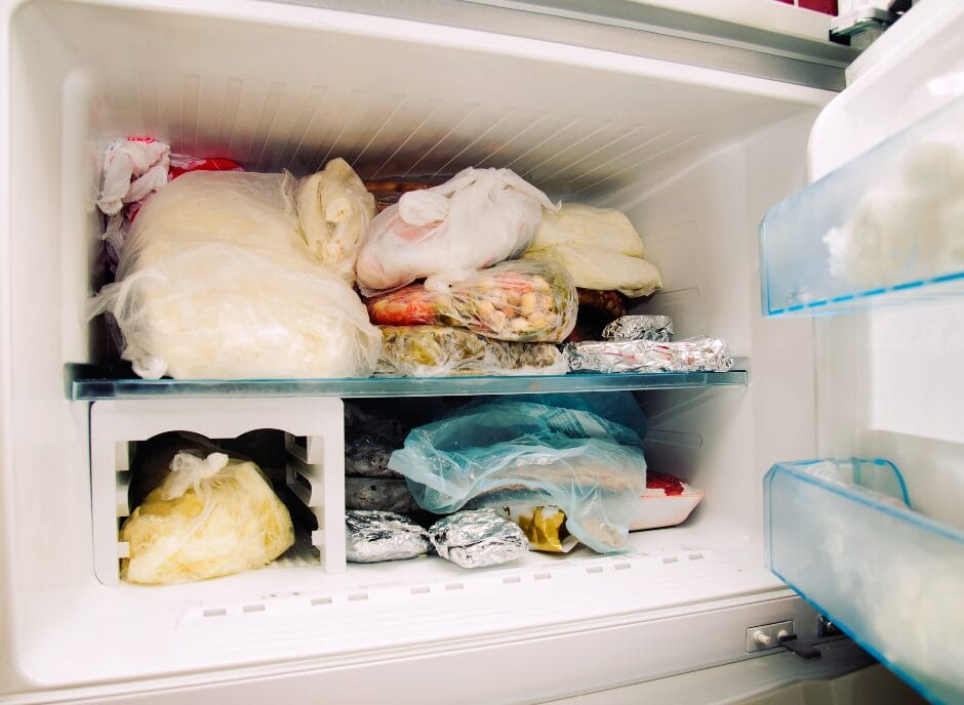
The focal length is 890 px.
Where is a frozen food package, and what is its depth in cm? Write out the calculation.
Location: (232, 288)
Edges: (127, 243), (379, 347)
Size in the image = √((379 - 127)² + (347 - 243)²) = 273 px
Physical size ≈ 19.7 cm
Distance = focal length · physical size / size in the image = 890 · 19.7 / 273 = 64.2 cm
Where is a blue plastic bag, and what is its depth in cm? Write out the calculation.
Location: (530, 464)
Edges: (395, 452), (645, 481)
Size in the image = √((645 - 395)² + (481 - 452)²) = 252 px
Physical size ≈ 21.0 cm
Distance = focal length · physical size / size in the image = 890 · 21.0 / 252 = 74.2 cm
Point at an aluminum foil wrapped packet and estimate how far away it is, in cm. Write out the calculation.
Location: (649, 356)
Edges: (567, 356), (729, 356)
Size in the image = 729 - 567 = 162 px
Physical size ≈ 13.2 cm
Distance = focal length · physical size / size in the image = 890 · 13.2 / 162 = 72.5 cm
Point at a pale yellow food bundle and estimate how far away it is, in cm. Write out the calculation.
Location: (204, 524)
Edges: (122, 561), (280, 501)
Size in the image = √((280 - 122)² + (561 - 501)²) = 169 px
Physical size ≈ 12.4 cm
Distance = focal length · physical size / size in the image = 890 · 12.4 / 169 = 65.3 cm
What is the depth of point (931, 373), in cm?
57.0
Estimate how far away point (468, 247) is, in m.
0.717
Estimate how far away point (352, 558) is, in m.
0.681
